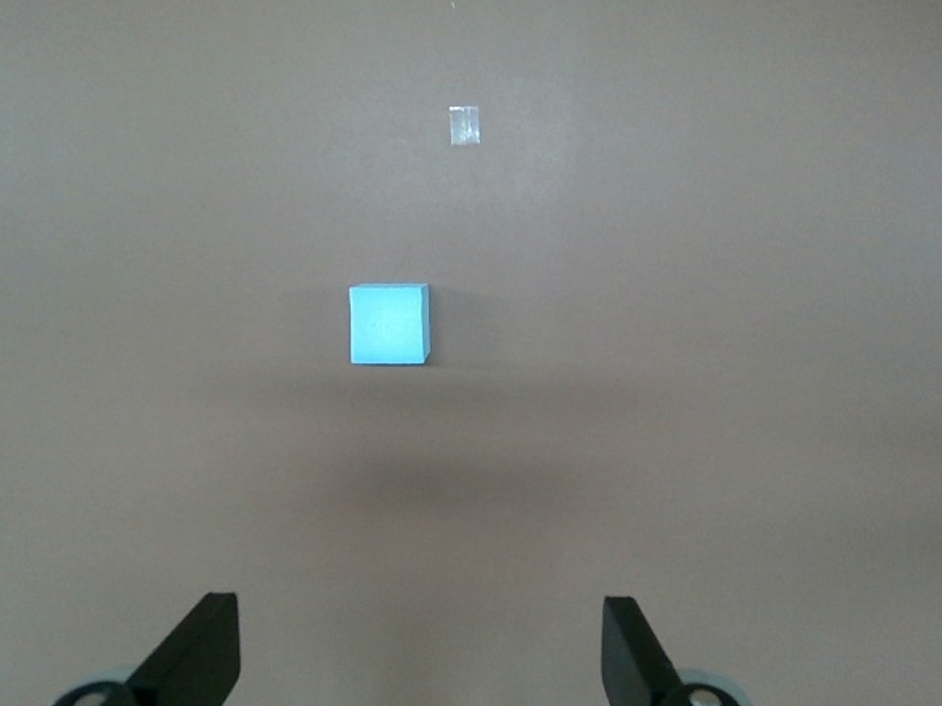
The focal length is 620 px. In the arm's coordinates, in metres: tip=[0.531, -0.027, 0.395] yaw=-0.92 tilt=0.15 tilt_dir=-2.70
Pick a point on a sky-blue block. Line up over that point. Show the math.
Sky-blue block: pixel (388, 311)
Where the gripper would land: (464, 340)
Offset right in the image ≈ -0.060 m
Offset up in the image ≈ 0.035 m
Image right, in the arm's axes = (cos(yaw), sin(yaw)) = (cos(-0.92), sin(-0.92)) = (0.606, -0.796)
Image up, in the arm's axes = (-sin(yaw), cos(yaw)) = (0.796, 0.606)
Move = offset right × image right + offset up × image up = -0.060 × (0.606, -0.796) + 0.035 × (0.796, 0.606) = (-0.008, 0.069) m
Target = tip + move = (0.531, -0.027) + (-0.008, 0.069) = (0.523, 0.042) m
Length of the move = √((-0.008)² + 0.069²) = 0.069 m
Lined up before moving (within 0.02 m)? 0.069 ≥ 0.02, so no
